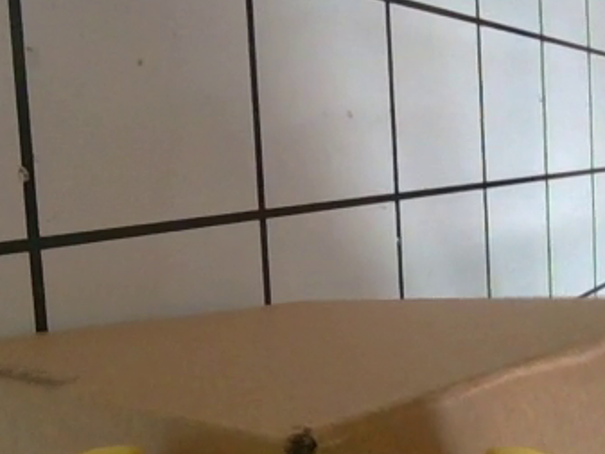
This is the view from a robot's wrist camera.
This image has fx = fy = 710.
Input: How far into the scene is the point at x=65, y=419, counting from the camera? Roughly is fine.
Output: I'd estimate 12 cm.
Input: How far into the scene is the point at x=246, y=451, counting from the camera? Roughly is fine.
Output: I'd estimate 8 cm.
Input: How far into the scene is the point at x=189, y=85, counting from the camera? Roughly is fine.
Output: I'd estimate 26 cm.
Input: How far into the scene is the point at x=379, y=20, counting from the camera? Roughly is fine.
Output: I'd estimate 35 cm.
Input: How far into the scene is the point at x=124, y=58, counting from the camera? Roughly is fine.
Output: I'd estimate 24 cm.
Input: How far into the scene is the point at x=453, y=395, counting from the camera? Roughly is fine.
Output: I'd estimate 10 cm.
